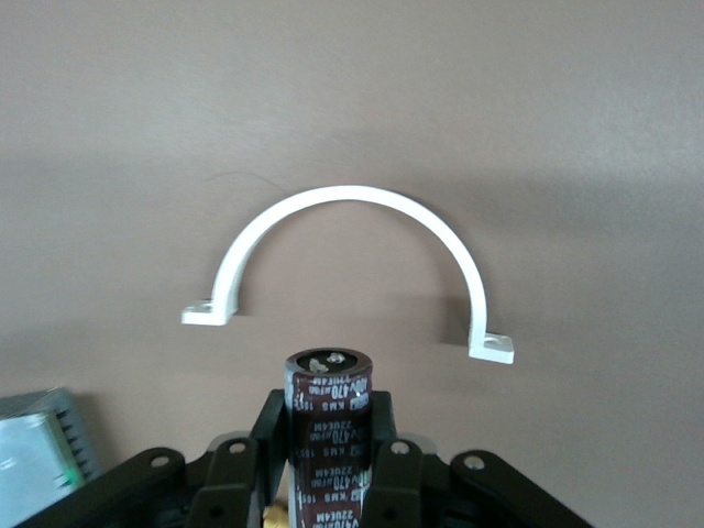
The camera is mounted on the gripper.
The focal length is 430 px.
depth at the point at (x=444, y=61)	23 cm
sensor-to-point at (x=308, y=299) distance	27 cm
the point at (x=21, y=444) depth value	27 cm
